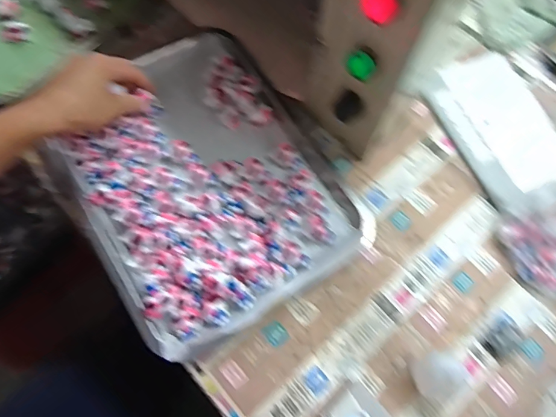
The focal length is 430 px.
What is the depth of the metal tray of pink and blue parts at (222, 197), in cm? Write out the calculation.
Endpoints: (135, 59), (288, 299)
Actual size ≈ 31.6 cm
Apparent size = √((288 − 135)² + (299 − 59)²) = 285 px
Depth = focal length × actual size / apparent size = 430 × 31.6 / 285 = 47.7 cm
